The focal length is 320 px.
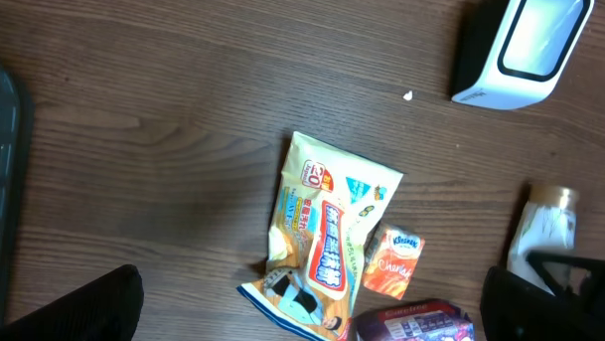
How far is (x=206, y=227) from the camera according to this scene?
34.5 cm

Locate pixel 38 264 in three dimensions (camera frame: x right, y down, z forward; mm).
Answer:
(-262, 94, 320)

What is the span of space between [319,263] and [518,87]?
0.887 feet

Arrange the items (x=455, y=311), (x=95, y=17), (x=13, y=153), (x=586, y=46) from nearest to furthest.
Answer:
1. (x=13, y=153)
2. (x=95, y=17)
3. (x=455, y=311)
4. (x=586, y=46)

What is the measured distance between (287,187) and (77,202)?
0.686 feet

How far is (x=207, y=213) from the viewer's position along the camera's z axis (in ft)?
1.13

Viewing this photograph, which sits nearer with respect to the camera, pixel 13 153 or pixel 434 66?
pixel 13 153

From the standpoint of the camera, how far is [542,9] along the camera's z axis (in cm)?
29.6

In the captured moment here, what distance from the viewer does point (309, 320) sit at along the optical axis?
31.1cm

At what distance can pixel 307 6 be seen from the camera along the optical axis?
0.34 metres

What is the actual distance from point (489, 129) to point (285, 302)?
316mm

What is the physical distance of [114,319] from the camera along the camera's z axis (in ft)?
0.25

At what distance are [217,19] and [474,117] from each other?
315 millimetres

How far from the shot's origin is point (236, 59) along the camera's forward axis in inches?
13.22

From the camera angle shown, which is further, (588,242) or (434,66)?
(588,242)

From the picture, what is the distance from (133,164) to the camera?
32.7 centimetres

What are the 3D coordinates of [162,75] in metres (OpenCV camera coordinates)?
(-0.141, -0.096, 0.325)

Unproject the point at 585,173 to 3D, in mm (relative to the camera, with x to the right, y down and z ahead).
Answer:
(382, 4, 425)

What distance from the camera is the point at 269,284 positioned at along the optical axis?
0.32 meters

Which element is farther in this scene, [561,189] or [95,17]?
[561,189]

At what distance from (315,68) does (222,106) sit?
10.8 cm

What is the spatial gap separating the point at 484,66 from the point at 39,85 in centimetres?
43.2

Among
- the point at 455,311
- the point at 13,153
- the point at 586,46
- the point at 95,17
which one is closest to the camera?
the point at 13,153
